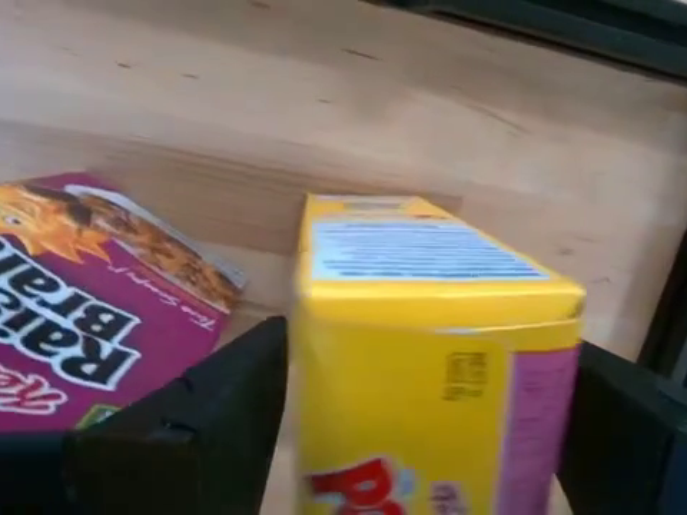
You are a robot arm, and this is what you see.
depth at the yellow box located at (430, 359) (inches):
3
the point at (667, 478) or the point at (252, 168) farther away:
point at (252, 168)
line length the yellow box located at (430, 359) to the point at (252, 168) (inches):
5
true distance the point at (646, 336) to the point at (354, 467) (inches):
7
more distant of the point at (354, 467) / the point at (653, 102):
point at (653, 102)
